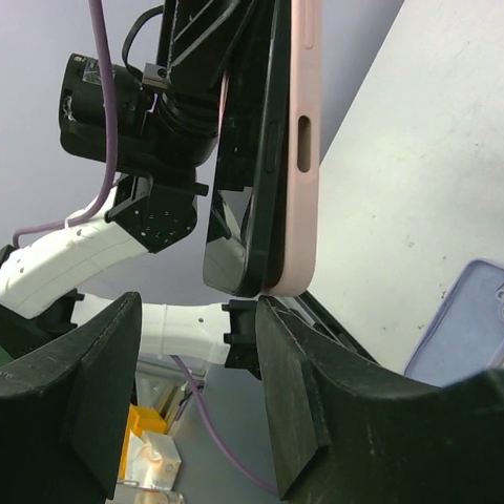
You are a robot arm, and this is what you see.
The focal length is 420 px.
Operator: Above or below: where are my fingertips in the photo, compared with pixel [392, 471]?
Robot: above
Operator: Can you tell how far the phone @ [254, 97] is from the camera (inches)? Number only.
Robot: 6.3
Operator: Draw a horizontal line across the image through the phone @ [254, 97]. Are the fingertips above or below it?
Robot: below
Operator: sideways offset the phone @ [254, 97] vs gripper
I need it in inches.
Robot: 0.8 right
